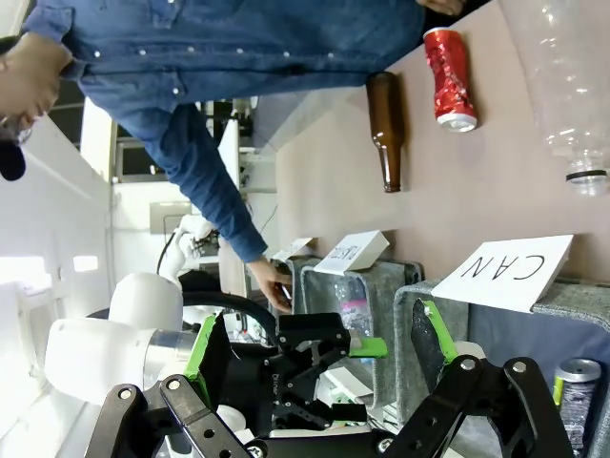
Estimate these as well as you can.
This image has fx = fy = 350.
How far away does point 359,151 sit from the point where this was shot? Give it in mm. 672
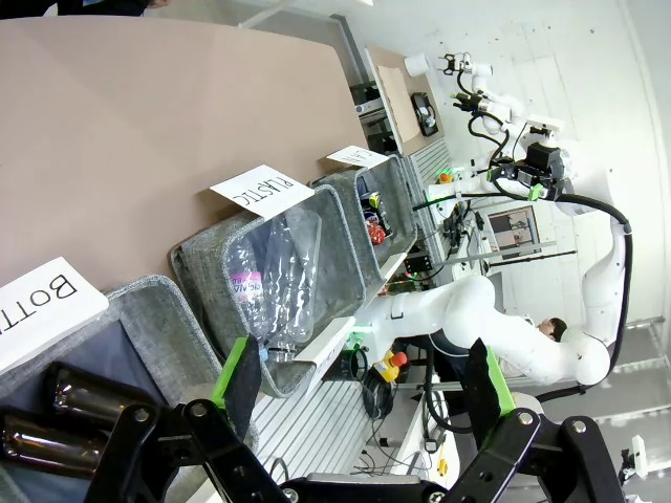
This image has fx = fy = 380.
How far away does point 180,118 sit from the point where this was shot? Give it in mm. 483
